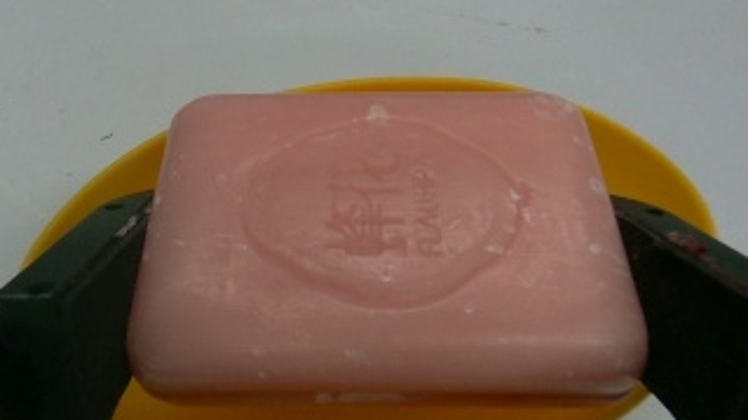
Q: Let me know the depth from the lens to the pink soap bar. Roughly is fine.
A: 73 millimetres
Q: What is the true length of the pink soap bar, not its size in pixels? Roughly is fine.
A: 72 millimetres
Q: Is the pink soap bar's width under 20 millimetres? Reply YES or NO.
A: NO
